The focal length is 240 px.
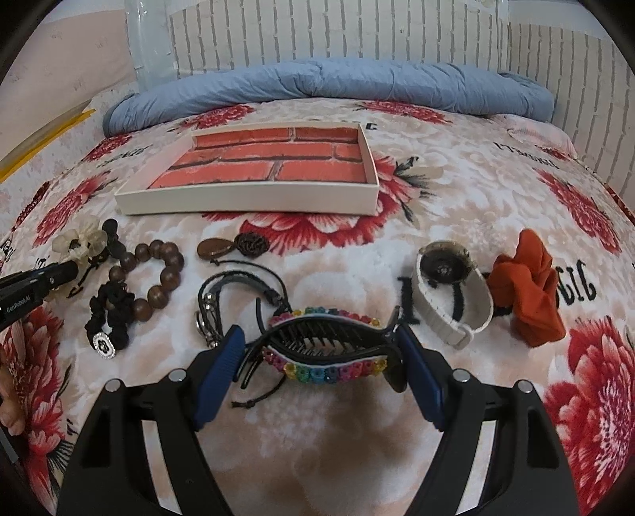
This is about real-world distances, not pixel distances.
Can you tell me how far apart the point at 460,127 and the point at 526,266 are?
1.914ft

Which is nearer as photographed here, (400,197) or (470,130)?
(400,197)

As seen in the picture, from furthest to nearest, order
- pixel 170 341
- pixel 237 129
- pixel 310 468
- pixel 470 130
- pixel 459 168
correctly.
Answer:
pixel 470 130, pixel 237 129, pixel 459 168, pixel 170 341, pixel 310 468

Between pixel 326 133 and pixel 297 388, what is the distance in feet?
1.31

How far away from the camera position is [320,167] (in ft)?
1.02

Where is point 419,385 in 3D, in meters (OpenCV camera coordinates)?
(0.038, 0.046, 0.077)

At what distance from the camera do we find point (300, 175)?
0.29 meters

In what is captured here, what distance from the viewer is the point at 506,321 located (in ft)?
0.48

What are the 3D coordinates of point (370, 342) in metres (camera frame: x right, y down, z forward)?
(0.024, 0.038, 0.107)

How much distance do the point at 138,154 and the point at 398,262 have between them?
25.90 inches

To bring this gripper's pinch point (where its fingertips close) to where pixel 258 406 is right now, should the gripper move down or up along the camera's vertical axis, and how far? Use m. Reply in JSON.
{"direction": "down", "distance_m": 0.044}

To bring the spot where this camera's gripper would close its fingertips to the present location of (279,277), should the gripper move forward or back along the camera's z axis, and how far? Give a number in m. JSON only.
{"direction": "forward", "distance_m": 0.056}

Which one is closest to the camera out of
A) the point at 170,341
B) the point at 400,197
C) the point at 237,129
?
the point at 170,341

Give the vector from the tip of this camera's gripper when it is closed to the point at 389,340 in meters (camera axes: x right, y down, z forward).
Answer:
(0.031, 0.000, -0.026)

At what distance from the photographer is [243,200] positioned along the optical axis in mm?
233

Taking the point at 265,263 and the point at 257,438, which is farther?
the point at 265,263

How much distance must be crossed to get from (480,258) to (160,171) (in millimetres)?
456

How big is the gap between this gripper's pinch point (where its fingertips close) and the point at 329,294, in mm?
49

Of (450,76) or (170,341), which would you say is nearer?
(170,341)

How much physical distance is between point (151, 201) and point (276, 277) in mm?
192

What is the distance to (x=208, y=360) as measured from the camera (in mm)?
77

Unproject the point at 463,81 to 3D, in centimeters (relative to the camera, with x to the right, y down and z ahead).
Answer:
(52.4, -64.2, 58.4)

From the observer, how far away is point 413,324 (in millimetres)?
155

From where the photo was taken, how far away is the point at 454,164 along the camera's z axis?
0.33m

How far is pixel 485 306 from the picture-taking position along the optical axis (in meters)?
0.14

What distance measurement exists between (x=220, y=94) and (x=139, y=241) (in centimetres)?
72.8

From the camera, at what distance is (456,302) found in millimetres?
166
